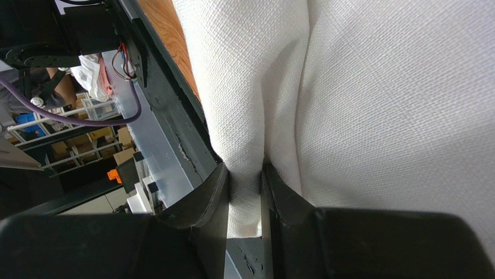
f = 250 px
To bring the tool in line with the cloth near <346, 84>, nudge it right.
